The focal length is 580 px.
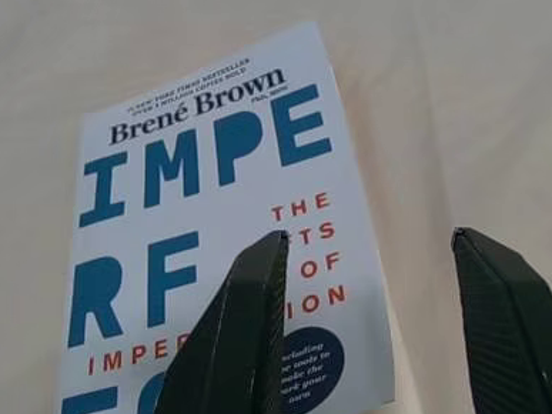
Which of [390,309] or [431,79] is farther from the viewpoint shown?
[431,79]

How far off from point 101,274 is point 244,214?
68mm

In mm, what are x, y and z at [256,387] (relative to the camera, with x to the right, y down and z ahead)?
(-2, 22, 73)

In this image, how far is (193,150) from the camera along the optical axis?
0.916ft

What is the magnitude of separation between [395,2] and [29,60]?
8.75 inches

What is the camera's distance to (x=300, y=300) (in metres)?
0.220

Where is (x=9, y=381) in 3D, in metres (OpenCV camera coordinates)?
(-0.111, 0.073, 0.253)

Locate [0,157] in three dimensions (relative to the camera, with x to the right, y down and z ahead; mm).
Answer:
(-147, -27, 319)

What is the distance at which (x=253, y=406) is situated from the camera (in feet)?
0.233

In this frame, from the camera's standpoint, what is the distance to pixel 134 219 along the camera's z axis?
10.63 inches

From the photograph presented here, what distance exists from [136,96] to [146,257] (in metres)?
0.109

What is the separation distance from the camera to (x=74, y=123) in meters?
0.322

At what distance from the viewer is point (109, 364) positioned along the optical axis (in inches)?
9.31

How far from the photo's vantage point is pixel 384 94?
0.959 feet

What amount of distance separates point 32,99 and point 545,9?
0.964ft

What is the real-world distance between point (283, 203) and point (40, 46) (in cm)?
21.0

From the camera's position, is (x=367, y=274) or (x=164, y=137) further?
(x=164, y=137)

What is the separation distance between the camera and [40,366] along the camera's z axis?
0.254 m

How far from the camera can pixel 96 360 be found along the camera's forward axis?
9.42 inches

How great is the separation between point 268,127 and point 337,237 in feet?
0.227

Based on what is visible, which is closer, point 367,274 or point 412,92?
point 367,274
